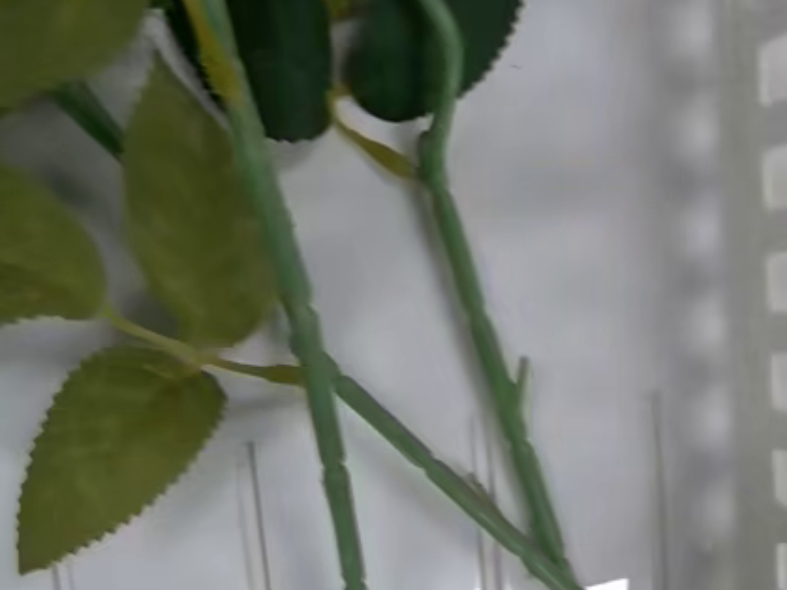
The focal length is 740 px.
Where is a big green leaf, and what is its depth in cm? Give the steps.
Position in the image: (113, 436)
Edge pixels: (44, 423), (153, 501)
Apparent span = sqrt((153 - 44)**2 + (501 - 423)**2) = 134 px
Real span ~ 2.8 cm
Depth = focal length * real span / apparent span = 740 * 2.8 / 134 = 15.5 cm
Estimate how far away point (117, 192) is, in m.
0.171
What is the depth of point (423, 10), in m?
0.167
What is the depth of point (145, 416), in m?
0.160
